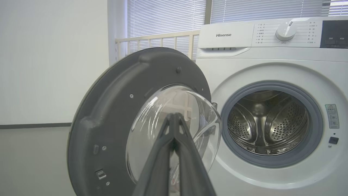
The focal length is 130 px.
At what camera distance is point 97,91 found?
0.21m

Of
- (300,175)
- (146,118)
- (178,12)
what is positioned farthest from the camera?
(178,12)

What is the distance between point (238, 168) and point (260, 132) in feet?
1.02

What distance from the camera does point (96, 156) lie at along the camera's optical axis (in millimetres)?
189

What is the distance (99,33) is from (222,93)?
1393mm

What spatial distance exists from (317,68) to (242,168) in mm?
433

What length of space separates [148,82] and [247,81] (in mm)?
381

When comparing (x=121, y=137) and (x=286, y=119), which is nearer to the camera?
(x=121, y=137)

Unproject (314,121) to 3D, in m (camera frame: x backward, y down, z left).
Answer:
(-0.402, 0.083, -0.445)

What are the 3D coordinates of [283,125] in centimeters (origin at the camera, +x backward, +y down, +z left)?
(-67.2, 16.0, -56.5)

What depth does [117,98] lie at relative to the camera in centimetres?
21.3

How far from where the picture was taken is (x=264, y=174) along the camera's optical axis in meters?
0.49

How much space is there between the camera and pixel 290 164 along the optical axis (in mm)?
451

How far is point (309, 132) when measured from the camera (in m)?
0.42

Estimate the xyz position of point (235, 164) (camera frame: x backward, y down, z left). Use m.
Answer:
(-0.540, 0.285, -0.251)

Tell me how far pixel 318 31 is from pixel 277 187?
1.766ft

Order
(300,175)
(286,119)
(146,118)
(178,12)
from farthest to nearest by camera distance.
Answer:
(178,12) → (286,119) → (300,175) → (146,118)

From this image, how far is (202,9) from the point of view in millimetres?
1119

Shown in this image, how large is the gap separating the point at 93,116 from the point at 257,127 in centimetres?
81.9

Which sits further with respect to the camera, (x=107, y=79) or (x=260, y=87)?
(x=260, y=87)

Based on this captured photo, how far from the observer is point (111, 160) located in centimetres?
21.0

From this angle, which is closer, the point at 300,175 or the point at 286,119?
the point at 300,175

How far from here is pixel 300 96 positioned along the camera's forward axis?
40.9cm
